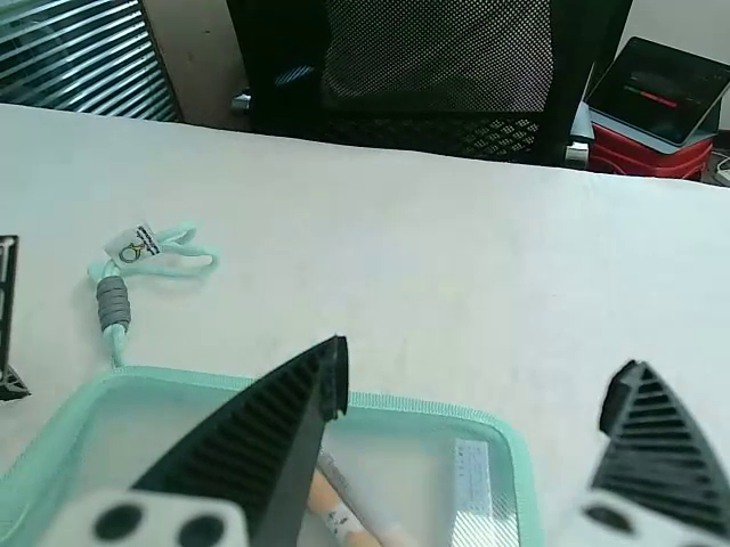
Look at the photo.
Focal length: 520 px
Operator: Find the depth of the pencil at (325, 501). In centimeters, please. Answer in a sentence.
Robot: Looking through the camera, the pencil at (325, 501) is about 23.2 centimeters away.
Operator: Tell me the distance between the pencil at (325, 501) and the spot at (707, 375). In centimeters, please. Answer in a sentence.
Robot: Taking depth into account, the pencil at (325, 501) and the spot at (707, 375) are 21.1 centimeters apart.
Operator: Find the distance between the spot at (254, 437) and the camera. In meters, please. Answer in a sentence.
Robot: The spot at (254, 437) appears at a camera distance of 0.095 meters.
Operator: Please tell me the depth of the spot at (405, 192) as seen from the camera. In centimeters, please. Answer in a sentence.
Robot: From the viewpoint of this photo, the spot at (405, 192) is 41.0 centimeters away.
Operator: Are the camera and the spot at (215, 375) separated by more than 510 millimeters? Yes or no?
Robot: no
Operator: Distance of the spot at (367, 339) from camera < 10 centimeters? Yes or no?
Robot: no
